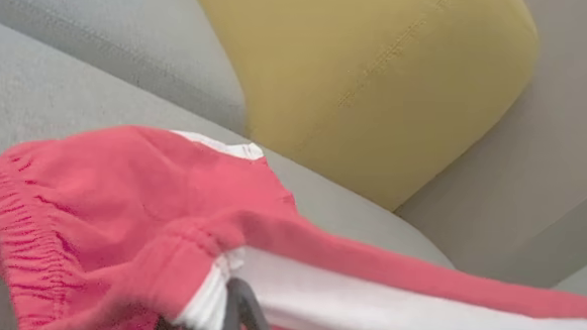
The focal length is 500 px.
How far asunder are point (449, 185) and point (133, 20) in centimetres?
59.8

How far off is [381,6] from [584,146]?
374 millimetres

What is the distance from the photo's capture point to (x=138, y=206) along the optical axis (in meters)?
0.198

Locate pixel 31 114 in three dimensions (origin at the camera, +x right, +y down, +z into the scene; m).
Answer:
(-0.158, -0.032, 0.287)

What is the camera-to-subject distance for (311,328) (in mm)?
117

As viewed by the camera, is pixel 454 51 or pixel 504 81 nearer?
pixel 454 51

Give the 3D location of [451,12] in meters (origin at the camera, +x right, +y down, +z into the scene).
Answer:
(0.195, -0.189, 0.705)

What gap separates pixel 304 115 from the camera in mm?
758

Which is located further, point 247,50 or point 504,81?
point 247,50

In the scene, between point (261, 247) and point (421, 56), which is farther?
point (421, 56)

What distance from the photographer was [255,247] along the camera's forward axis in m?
0.110

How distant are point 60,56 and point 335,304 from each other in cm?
36.0

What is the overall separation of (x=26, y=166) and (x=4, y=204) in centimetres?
2.2

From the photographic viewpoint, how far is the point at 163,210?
0.680ft

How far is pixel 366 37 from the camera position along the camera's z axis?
28.43 inches

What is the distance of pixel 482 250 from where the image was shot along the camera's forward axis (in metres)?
0.849

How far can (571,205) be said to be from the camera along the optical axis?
0.793 meters

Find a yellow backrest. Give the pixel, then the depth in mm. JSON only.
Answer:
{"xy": [351, 17], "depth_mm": 749}
